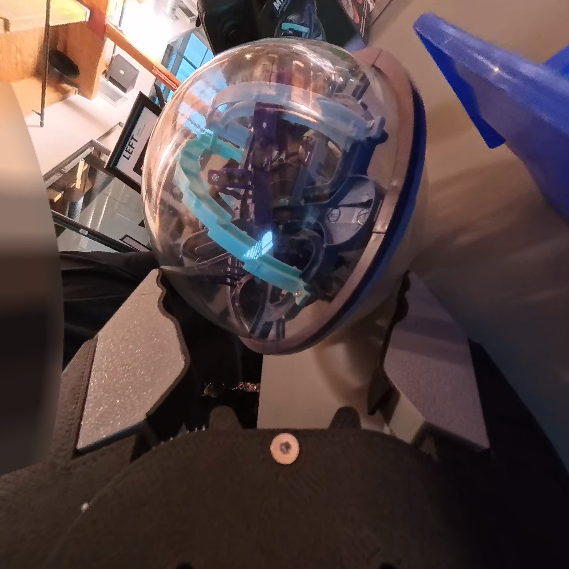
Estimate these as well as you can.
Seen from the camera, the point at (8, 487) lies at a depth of 1.9in.
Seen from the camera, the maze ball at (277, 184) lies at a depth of 3.4in.
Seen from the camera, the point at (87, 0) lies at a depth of 139.8in.
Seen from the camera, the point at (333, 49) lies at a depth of 3.7in.
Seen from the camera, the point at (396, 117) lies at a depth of 3.1in.
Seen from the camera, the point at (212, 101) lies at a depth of 3.8in.
